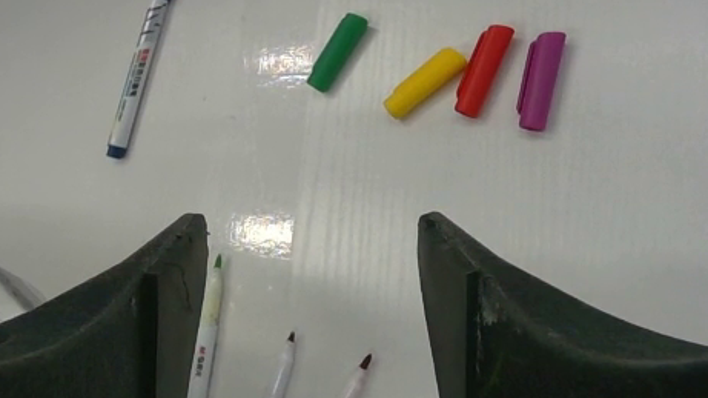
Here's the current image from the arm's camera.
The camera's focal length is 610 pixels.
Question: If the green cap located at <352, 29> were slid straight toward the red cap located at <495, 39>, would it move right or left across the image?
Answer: right

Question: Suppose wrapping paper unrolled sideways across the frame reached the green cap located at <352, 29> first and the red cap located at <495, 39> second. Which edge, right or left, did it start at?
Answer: left

